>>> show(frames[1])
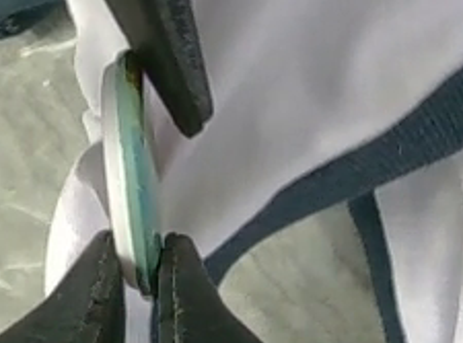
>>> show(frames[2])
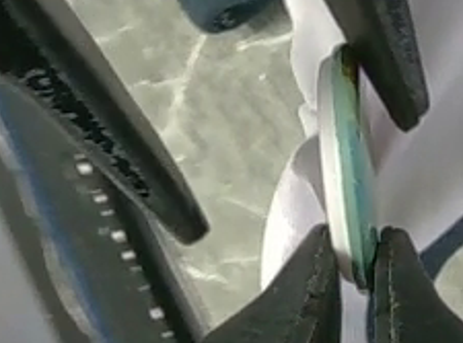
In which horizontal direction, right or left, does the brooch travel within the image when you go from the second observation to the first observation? left
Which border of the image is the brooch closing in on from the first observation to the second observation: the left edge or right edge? right edge
